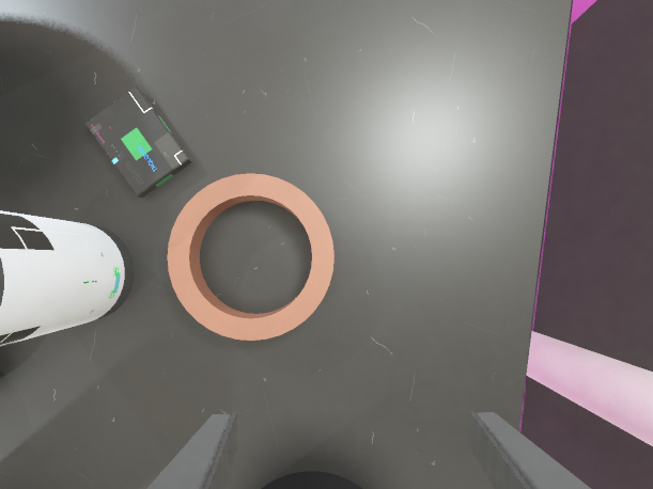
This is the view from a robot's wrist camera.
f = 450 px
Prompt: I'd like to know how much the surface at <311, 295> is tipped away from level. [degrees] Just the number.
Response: 0

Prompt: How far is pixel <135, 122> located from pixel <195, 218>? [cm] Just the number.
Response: 7.8

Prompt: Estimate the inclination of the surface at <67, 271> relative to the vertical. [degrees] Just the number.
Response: 0

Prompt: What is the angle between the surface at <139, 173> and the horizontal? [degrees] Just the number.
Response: 0

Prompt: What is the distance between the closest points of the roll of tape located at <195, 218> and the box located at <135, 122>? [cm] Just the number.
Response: 2.5

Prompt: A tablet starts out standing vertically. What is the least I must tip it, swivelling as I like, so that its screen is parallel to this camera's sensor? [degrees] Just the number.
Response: 88

